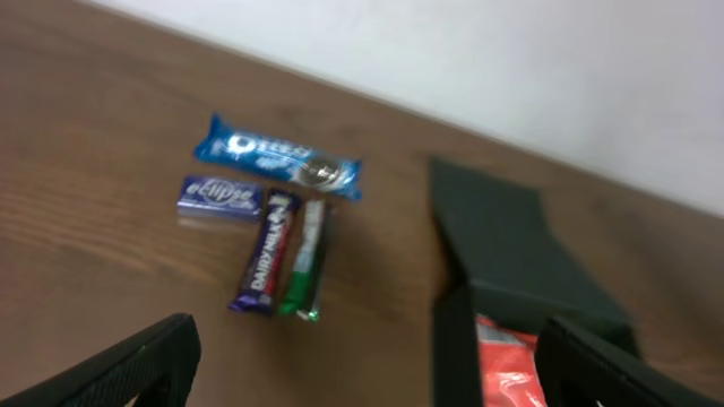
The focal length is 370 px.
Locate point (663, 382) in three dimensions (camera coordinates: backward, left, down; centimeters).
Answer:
(-6.1, -5.0, 3.0)

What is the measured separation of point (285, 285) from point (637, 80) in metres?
0.60

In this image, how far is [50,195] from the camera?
0.34m

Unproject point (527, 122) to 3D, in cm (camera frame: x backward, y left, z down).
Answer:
(-63.4, -28.2, -14.2)

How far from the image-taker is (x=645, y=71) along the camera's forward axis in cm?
55.0

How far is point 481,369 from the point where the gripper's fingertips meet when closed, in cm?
24.9

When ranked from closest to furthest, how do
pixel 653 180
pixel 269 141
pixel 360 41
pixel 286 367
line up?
pixel 286 367 → pixel 269 141 → pixel 360 41 → pixel 653 180

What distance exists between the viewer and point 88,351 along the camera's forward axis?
0.29 m

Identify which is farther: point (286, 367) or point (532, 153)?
point (532, 153)

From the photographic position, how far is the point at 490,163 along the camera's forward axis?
59.9 centimetres

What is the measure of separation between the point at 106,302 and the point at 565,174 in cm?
68.8

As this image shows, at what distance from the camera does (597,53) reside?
53.5cm

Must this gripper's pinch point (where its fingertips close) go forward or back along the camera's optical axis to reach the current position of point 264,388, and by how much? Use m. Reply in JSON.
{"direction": "forward", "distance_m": 0.218}

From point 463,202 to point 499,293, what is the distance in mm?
192

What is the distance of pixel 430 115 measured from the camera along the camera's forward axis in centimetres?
61.9

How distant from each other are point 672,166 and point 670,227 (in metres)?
0.12

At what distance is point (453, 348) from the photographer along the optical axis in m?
0.34

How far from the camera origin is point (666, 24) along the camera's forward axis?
1.642 ft

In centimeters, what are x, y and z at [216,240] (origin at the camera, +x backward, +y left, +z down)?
(-37.3, 15.1, 3.6)

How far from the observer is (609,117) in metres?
0.61

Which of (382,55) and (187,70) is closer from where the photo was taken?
(187,70)

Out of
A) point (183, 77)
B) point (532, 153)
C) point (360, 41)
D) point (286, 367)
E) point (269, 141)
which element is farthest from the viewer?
point (532, 153)

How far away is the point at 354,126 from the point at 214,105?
0.629ft

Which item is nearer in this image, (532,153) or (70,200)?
(70,200)

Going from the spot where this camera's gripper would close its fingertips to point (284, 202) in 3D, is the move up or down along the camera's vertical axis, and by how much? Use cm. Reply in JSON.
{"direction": "up", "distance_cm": 3.5}

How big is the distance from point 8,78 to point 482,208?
590 mm

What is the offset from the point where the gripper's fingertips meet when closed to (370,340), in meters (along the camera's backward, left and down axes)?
(-0.273, -0.006, 0.103)
